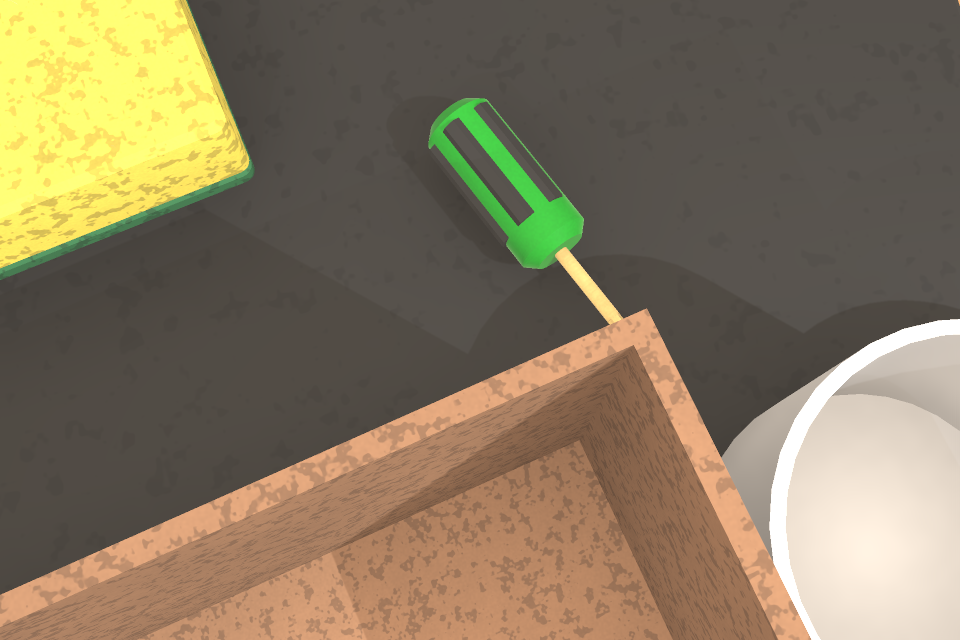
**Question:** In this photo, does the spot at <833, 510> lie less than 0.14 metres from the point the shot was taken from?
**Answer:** no

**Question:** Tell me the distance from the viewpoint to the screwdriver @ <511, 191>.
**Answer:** 0.282 metres

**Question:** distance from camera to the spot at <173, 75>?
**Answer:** 0.273 metres

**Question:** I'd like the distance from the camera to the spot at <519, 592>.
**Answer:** 0.277 metres

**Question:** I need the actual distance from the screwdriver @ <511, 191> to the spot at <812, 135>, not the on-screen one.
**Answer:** 0.088 metres

